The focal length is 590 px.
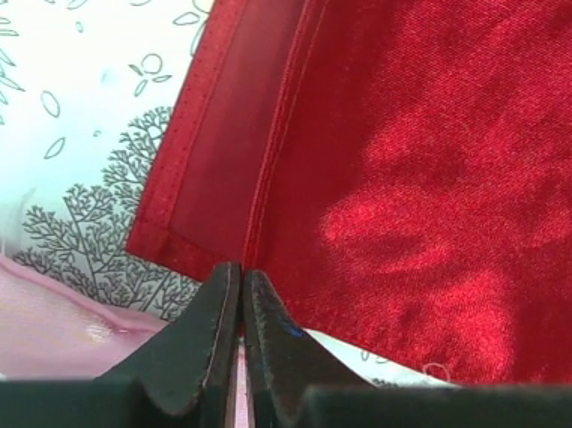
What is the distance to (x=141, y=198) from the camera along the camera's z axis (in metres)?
0.17

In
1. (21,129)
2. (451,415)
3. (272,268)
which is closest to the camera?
(451,415)

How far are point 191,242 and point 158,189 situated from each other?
0.02 metres

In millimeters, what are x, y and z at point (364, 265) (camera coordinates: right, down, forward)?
(23, 15, 180)

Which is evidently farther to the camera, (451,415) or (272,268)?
(272,268)

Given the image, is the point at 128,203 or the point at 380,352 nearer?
the point at 128,203

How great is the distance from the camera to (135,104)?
0.521 feet

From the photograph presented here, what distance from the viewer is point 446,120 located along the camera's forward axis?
17.2 centimetres

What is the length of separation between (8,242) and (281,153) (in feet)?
0.27

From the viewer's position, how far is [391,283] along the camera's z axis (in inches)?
7.18

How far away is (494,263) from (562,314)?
0.03 meters

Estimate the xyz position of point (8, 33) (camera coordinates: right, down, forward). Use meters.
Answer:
(-0.072, -0.047, 0.148)

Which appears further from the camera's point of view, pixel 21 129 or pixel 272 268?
pixel 272 268

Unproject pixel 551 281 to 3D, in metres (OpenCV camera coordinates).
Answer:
(0.084, 0.021, 0.192)

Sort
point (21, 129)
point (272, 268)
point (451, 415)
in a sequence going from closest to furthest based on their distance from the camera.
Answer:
point (451, 415) < point (21, 129) < point (272, 268)

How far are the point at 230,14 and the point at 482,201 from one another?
0.09 m

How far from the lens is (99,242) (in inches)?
6.65

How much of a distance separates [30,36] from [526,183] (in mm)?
147

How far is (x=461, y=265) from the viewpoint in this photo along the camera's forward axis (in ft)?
0.61

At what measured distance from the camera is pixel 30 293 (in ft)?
0.50

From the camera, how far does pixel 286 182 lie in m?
0.17

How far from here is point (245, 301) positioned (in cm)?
11.7

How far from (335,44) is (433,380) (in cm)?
11.0
